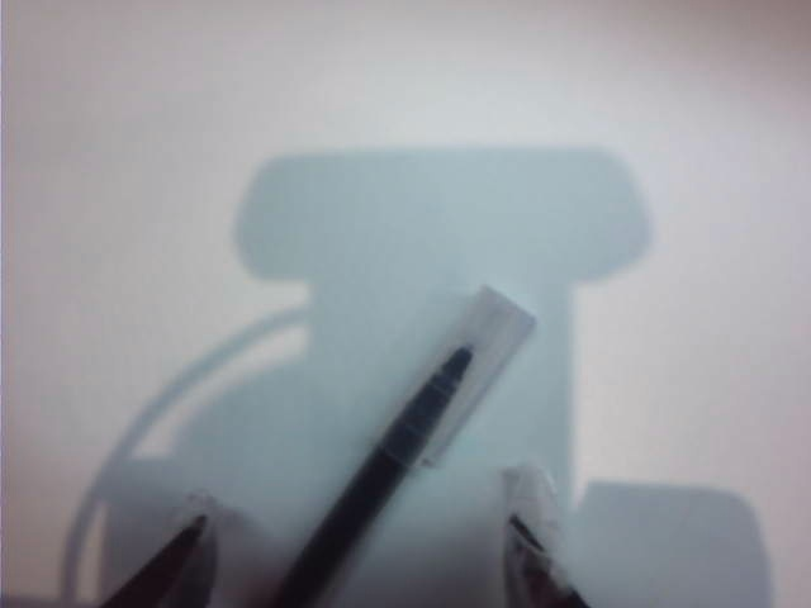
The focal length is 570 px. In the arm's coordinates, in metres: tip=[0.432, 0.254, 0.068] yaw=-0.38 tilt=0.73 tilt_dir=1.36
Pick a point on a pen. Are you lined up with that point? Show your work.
Pen: pixel (387, 465)
Going straight down, the gripper lands at: (382, 506)
Error right in the image ≈ 0.001 m
Error up in the image ≈ 0.008 m
Image right, in the arm's axes = (cos(yaw), sin(yaw)) = (cos(-0.38), sin(-0.38)) = (0.929, -0.371)
Image up, in the arm's axes = (-sin(yaw), cos(yaw)) = (0.371, 0.929)
Move = error right × image right + error up × image up = 0.001 × (0.929, -0.371) + 0.008 × (0.371, 0.929) = (0.004, 0.007) m
Target = tip + move = (0.432, 0.254) + (0.004, 0.007) = (0.436, 0.261) m
Length of the move = √(0.004² + 0.007²) = 0.008 m
Lined up (within 0.02 m)? 0.008 < 0.02, so yes
